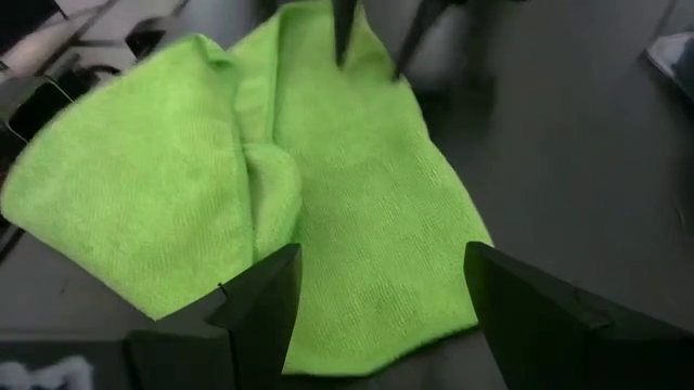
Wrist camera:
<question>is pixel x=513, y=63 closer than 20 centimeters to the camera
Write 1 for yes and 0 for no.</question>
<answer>0</answer>
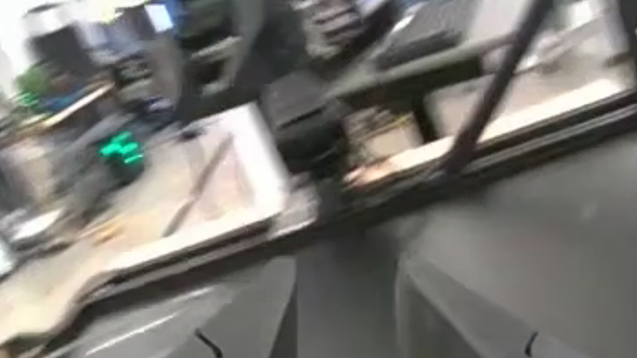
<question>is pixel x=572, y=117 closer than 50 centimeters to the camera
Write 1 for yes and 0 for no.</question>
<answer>0</answer>
